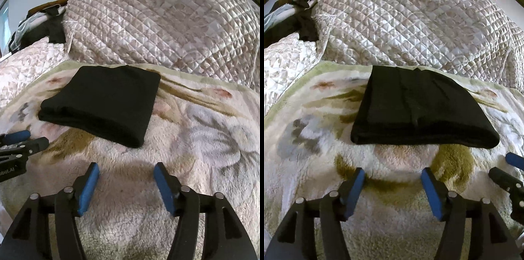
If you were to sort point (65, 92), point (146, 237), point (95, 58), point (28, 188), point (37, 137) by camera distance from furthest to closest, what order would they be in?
point (95, 58), point (65, 92), point (37, 137), point (28, 188), point (146, 237)

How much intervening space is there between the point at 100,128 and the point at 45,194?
0.10 m

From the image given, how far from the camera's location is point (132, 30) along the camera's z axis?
0.35 metres

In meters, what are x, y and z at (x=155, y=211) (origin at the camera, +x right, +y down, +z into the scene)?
(0.023, 0.069, 0.086)

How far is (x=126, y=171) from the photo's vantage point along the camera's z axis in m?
0.12

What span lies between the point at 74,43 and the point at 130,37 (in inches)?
9.95

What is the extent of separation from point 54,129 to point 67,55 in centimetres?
45.1

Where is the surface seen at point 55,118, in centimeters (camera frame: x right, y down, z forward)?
(-12.2, -2.1, 17.5)

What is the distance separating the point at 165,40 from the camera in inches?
13.11

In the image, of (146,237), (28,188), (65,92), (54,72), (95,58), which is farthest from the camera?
(95,58)

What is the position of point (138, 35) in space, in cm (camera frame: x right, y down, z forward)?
(3.4, -34.4, 35.1)

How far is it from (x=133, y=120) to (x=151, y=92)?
0.07 m

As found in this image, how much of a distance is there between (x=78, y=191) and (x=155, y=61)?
44.1cm

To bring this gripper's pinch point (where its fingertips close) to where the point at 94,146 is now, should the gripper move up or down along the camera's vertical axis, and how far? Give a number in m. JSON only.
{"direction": "up", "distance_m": 0.021}

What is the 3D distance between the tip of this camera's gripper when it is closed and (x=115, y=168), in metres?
0.01

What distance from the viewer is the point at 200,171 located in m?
0.11

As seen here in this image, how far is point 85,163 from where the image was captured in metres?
0.12

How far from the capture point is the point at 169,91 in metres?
0.24

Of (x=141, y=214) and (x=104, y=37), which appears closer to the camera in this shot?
(x=141, y=214)

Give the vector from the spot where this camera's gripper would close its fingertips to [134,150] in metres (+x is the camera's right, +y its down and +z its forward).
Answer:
(0.009, -0.017, 0.010)

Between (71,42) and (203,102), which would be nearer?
(203,102)

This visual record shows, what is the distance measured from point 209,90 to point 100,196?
1.056 ft

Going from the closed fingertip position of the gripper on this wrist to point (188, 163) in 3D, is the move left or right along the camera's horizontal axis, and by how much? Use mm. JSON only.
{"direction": "right", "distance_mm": 67}

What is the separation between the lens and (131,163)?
0.412 feet

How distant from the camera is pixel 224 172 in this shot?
0.341 feet

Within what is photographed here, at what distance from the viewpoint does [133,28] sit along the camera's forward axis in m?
0.34
